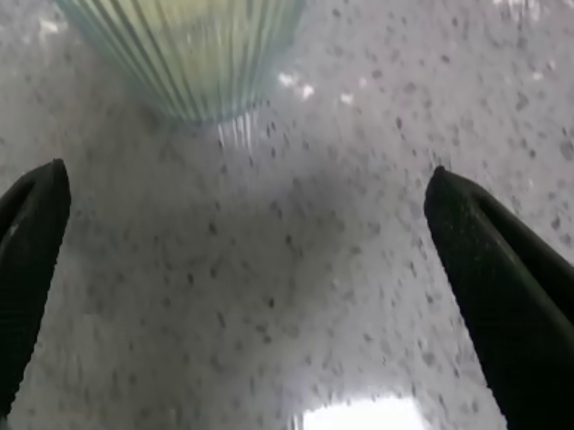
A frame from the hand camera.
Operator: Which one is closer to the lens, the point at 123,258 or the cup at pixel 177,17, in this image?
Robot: the cup at pixel 177,17
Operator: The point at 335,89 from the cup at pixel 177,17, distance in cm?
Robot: 11.3 cm
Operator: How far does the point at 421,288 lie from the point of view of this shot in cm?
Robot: 19.5 cm
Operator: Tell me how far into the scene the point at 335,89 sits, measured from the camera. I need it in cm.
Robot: 20.3 cm
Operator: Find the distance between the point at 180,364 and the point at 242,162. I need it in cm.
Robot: 8.4 cm
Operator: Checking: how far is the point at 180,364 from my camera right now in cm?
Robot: 18.3 cm
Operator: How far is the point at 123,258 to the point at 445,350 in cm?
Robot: 12.8 cm
